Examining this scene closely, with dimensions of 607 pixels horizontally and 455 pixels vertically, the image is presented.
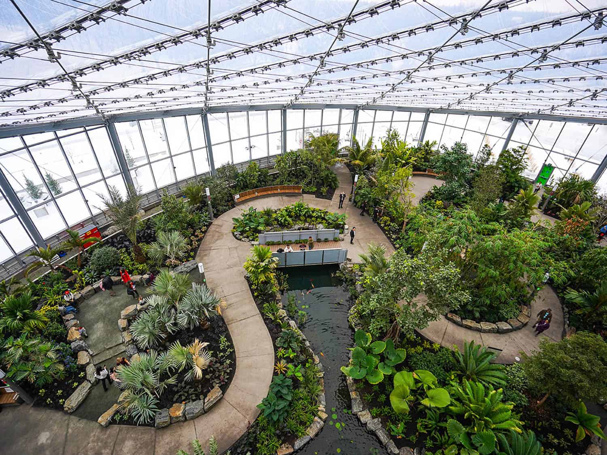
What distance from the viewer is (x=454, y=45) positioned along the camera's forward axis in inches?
300

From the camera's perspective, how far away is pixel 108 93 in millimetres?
8438

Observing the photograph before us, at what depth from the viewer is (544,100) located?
13.4 metres

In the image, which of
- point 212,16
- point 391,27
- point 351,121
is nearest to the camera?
point 212,16

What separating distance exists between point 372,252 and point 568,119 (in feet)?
57.7

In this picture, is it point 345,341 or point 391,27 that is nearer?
point 391,27

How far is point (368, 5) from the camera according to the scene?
5887 millimetres

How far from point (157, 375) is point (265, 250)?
16.5 ft

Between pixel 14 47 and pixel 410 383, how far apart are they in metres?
10.4

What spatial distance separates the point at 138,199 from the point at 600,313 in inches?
674

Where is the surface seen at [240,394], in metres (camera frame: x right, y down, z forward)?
(-1.70, 4.52, 7.58)

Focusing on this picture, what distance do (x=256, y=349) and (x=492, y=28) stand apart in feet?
34.5

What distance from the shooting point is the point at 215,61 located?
7309mm

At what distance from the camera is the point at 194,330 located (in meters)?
9.09

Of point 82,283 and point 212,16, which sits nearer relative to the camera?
point 212,16

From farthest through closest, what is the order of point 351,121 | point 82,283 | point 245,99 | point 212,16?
1. point 351,121
2. point 245,99
3. point 82,283
4. point 212,16

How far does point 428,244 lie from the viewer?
854 cm

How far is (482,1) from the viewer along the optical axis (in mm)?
5715

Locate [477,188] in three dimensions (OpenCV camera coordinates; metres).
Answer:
(9.04, -2.04, 14.58)

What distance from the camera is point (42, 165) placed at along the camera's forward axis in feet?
36.7

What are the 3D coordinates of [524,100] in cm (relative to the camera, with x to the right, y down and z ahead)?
(1098, -632, 1395)

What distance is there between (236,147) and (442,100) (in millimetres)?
13487

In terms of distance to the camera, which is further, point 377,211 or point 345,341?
point 377,211
